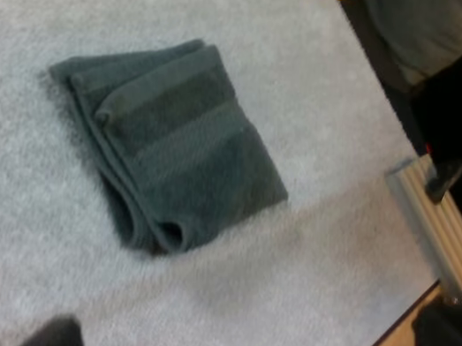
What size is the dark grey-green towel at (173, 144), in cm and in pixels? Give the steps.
Real size ≈ 13.8 cm
Edge pixels: (134, 53), (213, 237)
Apparent size = √((213 - 134)² + (237 - 53)²) = 200 px
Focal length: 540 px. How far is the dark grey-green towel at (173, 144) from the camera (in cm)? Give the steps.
Distance = focal length × real size / apparent size = 540 × 13.8 / 200 = 37.3 cm
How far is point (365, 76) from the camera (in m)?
0.580
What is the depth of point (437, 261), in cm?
55.9
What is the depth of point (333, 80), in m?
0.533
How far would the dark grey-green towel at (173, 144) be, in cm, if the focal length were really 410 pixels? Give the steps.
Distance = focal length × real size / apparent size = 410 × 13.8 / 200 = 28.3 cm
